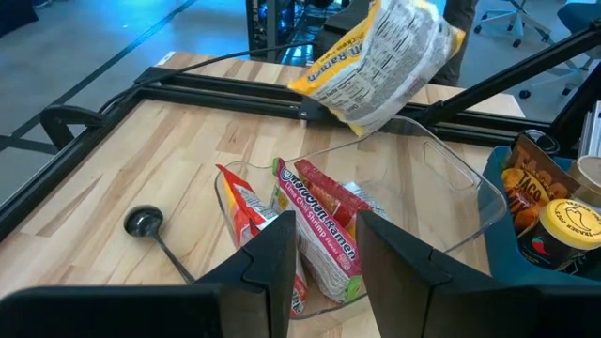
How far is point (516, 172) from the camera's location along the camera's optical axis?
0.355 m

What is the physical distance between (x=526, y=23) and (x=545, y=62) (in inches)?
127.48

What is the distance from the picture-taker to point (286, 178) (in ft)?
0.948

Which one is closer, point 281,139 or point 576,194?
point 576,194

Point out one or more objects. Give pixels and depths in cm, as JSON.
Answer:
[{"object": "dish", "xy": [460, 178], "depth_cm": 45.4}]

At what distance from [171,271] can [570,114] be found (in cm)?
58.9

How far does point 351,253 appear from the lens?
0.240 m

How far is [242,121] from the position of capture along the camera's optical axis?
531 millimetres

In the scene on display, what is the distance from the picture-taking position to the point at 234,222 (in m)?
0.257

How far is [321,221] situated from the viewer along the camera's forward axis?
259 millimetres

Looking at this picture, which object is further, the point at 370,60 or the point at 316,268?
the point at 316,268

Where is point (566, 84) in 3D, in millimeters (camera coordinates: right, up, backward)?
(1945, 640, -2214)

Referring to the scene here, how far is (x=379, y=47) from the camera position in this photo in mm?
225

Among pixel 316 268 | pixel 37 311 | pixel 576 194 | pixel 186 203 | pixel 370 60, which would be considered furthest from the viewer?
pixel 186 203

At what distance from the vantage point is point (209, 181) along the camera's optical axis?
43.2 centimetres

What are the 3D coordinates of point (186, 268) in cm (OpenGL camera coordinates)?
(-13.1, -10.8, -34.2)

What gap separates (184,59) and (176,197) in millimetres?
399

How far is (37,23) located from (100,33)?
65.3 centimetres
